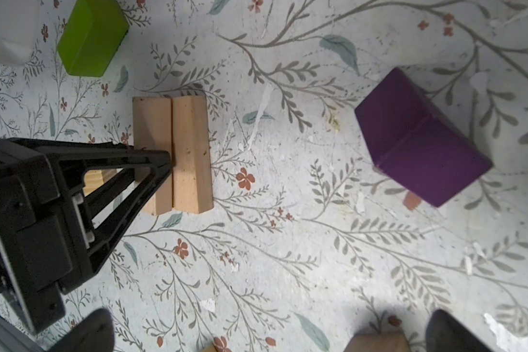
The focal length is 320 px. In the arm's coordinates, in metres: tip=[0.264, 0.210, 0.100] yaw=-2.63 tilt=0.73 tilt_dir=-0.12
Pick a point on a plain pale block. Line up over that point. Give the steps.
Plain pale block: pixel (192, 194)
Where the gripper would land: (368, 235)
Gap right in the picture ≈ -0.115 m
Gap up in the picture ≈ 0.010 m
Picture right, in the arm's axes = (cos(yaw), sin(yaw)) = (cos(-2.63), sin(-2.63)) = (-0.872, -0.490)
Picture up, in the arm's axes = (-sin(yaw), cos(yaw)) = (0.490, -0.872)
Move = gap right × picture right + gap up × picture up = -0.115 × (-0.872, -0.490) + 0.010 × (0.490, -0.872) = (0.105, 0.048) m
Target = tip + move = (0.264, 0.210) + (0.105, 0.048) = (0.369, 0.258) m
Distance to move = √(0.105² + 0.048²) = 0.115 m
Lined up before the move (within 0.02 m)? 0.115 ≥ 0.02, so no
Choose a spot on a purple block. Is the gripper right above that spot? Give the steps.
Purple block: pixel (417, 147)
Where the gripper would land: (368, 235)
Gap right in the picture ≈ 0.027 m
Gap up in the picture ≈ 0.047 m
Picture right, in the arm's axes = (cos(yaw), sin(yaw)) = (cos(-2.63), sin(-2.63)) = (-0.872, -0.490)
Picture up, in the arm's axes = (-sin(yaw), cos(yaw)) = (0.490, -0.872)
Move = gap right × picture right + gap up × picture up = 0.027 × (-0.872, -0.490) + 0.047 × (0.490, -0.872) = (-0.001, -0.054) m
Target = tip + move = (0.264, 0.210) + (-0.001, -0.054) = (0.263, 0.156) m
Distance to move = √((-0.001)² + (-0.054)²) = 0.054 m
Lined up (within 0.02 m)? 0.054 ≥ 0.02, so no
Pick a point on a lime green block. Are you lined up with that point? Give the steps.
Lime green block: pixel (96, 27)
Where the gripper would land: (368, 235)
Gap right in the picture ≈ -0.205 m
Gap up in the picture ≈ 0.123 m
Picture right, in the arm's axes = (cos(yaw), sin(yaw)) = (cos(-2.63), sin(-2.63)) = (-0.872, -0.490)
Picture up, in the arm's axes = (-sin(yaw), cos(yaw)) = (0.490, -0.872)
Move = gap right × picture right + gap up × picture up = -0.205 × (-0.872, -0.490) + 0.123 × (0.490, -0.872) = (0.239, -0.007) m
Target = tip + move = (0.264, 0.210) + (0.239, -0.007) = (0.503, 0.203) m
Distance to move = √(0.239² + (-0.007)²) = 0.239 m
Lined up (within 0.02 m)? 0.239 ≥ 0.02, so no
